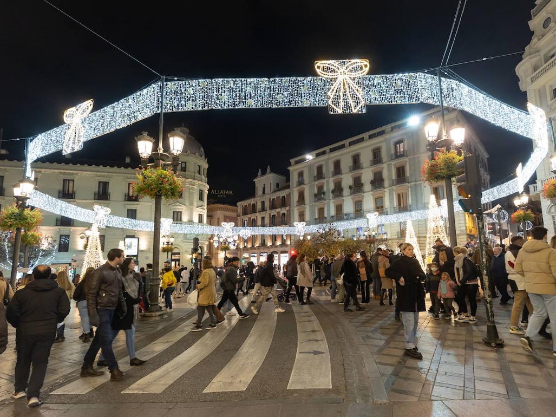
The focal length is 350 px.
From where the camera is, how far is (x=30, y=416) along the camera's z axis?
12.2ft

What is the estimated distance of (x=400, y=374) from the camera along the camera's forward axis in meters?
4.32

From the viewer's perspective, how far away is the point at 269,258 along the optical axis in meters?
10.1

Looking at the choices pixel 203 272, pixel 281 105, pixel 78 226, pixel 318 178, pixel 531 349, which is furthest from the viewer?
pixel 318 178

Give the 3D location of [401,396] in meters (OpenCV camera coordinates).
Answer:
(1.32, 2.00, 3.67)

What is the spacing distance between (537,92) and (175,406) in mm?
26653

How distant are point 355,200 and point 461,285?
35039 millimetres

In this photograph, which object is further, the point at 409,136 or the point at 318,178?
the point at 318,178

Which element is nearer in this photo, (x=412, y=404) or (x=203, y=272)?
(x=412, y=404)

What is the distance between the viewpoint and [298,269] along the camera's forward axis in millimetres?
12807

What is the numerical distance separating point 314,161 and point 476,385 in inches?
1745

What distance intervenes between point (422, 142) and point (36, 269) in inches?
1470

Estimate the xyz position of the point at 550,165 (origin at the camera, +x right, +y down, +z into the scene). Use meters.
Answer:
(16.72, -2.61, 20.69)

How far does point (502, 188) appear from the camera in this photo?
16.4 meters

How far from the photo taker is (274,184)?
187 ft

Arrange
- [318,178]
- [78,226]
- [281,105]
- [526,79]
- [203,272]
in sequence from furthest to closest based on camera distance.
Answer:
[318,178] > [78,226] > [526,79] > [281,105] > [203,272]

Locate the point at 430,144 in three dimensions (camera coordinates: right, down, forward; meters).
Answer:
(4.31, -1.81, 9.67)

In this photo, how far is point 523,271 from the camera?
5.03m

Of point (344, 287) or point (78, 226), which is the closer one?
point (344, 287)

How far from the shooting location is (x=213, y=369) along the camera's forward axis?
503cm

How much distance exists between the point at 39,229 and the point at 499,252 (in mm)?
38019

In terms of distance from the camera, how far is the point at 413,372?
4380mm

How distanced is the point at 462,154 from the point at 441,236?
5134 mm
